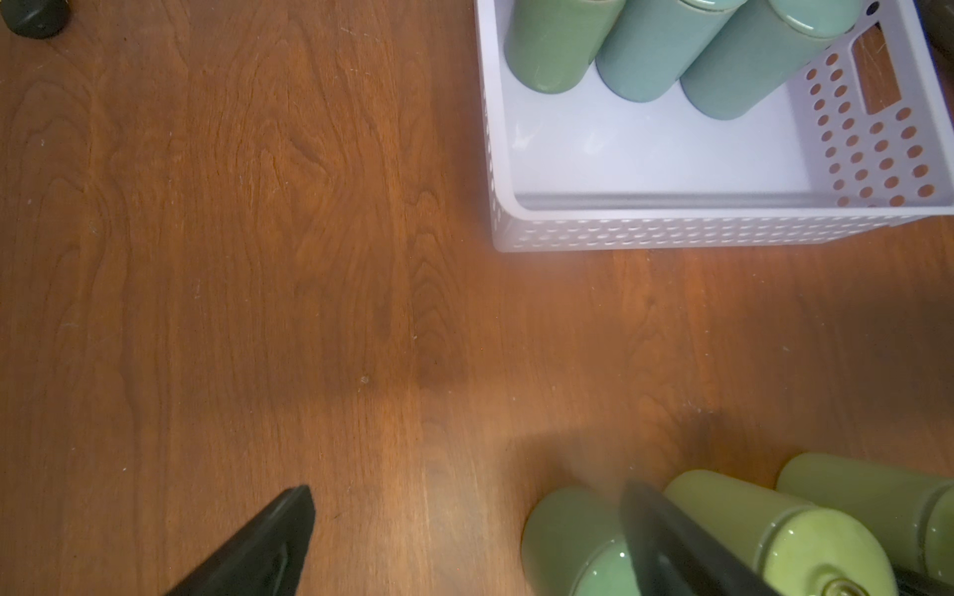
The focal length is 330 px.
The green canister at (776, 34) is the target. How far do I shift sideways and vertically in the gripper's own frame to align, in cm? 22.3 cm to the right and 14.3 cm up
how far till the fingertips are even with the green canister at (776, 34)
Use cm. 23.8 cm
